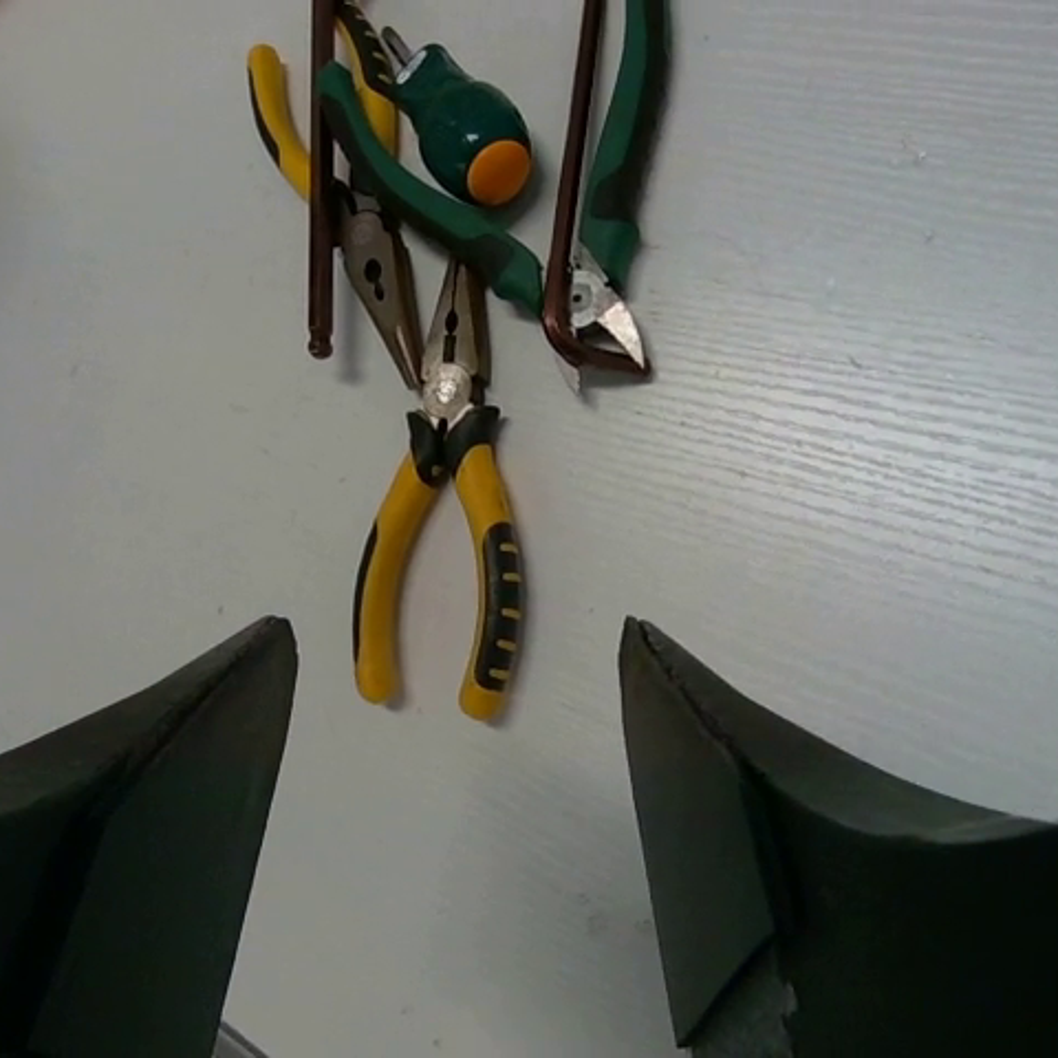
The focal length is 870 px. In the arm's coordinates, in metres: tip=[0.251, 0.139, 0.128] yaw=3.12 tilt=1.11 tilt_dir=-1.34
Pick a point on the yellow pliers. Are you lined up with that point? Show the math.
Yellow pliers: pixel (455, 428)
Where the gripper would land, going straight down: (652, 659)
Error right in the picture ≈ -0.058 m
Error up in the picture ≈ 0.073 m
Picture right, in the arm's axes = (cos(yaw), sin(yaw)) = (cos(3.12), sin(3.12)) = (-1.000, 0.022)
Picture up, in the arm's axes = (-sin(yaw), cos(yaw)) = (-0.022, -1.000)
Move = error right * picture right + error up * picture up = -0.058 * (-1.000, 0.022) + 0.073 * (-0.022, -1.000) = (0.056, -0.074) m
Target = tip + move = (0.251, 0.139) + (0.056, -0.074) = (0.307, 0.065) m
Length of the move = sqrt(0.056^2 + (-0.074)^2) = 0.093 m
Lined up (within 0.02 m)? 0.093 >= 0.02, so no
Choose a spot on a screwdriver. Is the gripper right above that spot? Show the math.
Screwdriver: pixel (474, 142)
Where the gripper would land, going straight down: (652, 659)
Error right in the picture ≈ -0.041 m
Error up in the picture ≈ 0.157 m
Picture right, in the arm's axes = (cos(yaw), sin(yaw)) = (cos(3.12), sin(3.12)) = (-1.000, 0.022)
Picture up, in the arm's axes = (-sin(yaw), cos(yaw)) = (-0.022, -1.000)
Move = error right * picture right + error up * picture up = -0.041 * (-1.000, 0.022) + 0.157 * (-0.022, -1.000) = (0.038, -0.158) m
Target = tip + move = (0.251, 0.139) + (0.038, -0.158) = (0.289, -0.019) m
Length of the move = sqrt(0.038^2 + (-0.158)^2) = 0.163 m
Lined up (within 0.02 m)? 0.163 >= 0.02, so no
